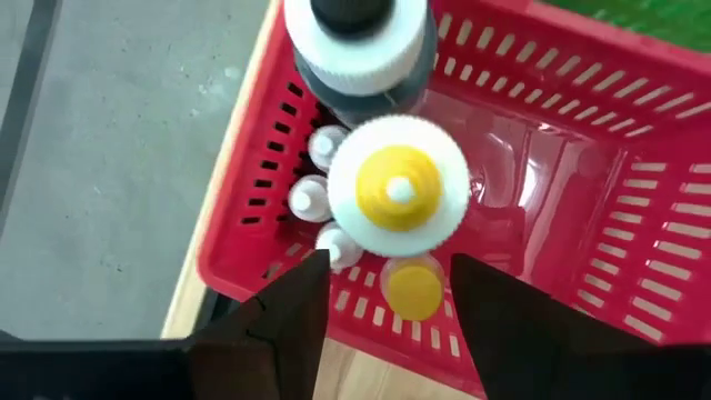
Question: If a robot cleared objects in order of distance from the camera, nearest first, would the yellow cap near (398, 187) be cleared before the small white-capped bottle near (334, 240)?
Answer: yes

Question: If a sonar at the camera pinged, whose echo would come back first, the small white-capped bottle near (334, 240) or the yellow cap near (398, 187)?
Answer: the yellow cap

